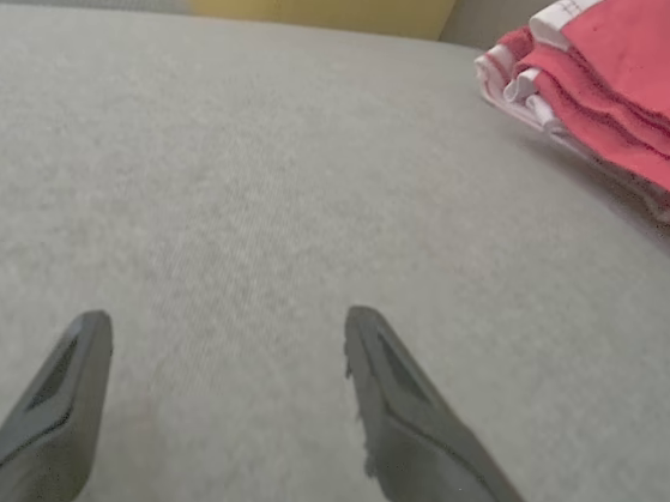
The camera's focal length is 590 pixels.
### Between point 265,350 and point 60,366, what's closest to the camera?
Point 60,366 is nearer the lens.

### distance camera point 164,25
The depth is 12.2 in.

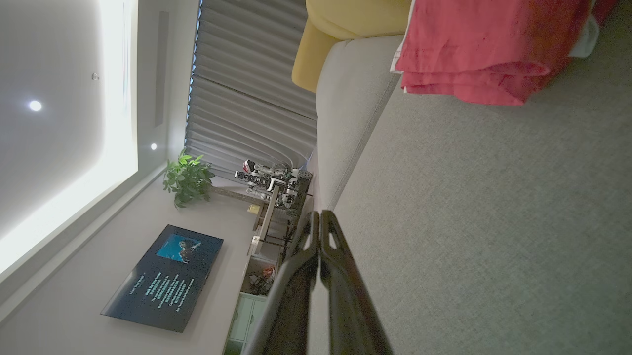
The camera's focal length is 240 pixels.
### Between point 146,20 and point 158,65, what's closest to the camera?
Point 146,20 is nearer the lens.

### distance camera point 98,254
The depth is 99.7 in.

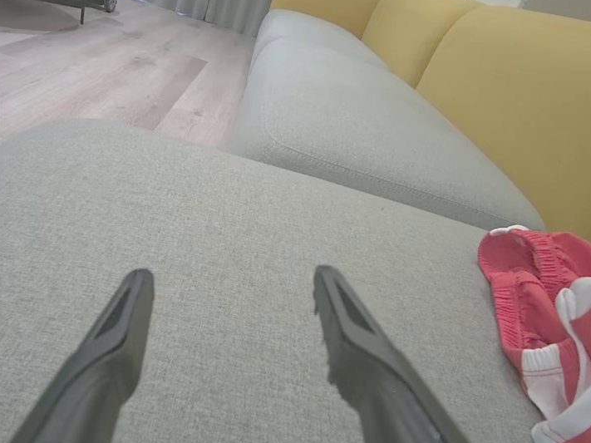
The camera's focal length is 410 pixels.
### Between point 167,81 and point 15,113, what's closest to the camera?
Point 15,113 is nearer the lens.

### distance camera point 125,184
The depth is 12.9 in.

